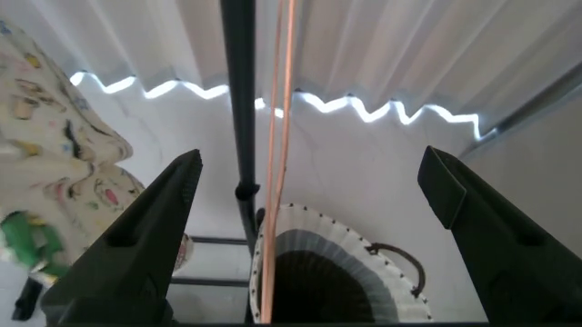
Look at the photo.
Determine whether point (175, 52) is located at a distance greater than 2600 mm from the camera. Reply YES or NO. NO
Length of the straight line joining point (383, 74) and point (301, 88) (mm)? ~347 mm
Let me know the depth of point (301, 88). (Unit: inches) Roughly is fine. ~51 in
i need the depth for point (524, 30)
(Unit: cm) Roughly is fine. ~85 cm
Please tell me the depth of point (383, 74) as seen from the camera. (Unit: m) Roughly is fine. ~1.15 m
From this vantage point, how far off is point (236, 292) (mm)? ~1023 mm
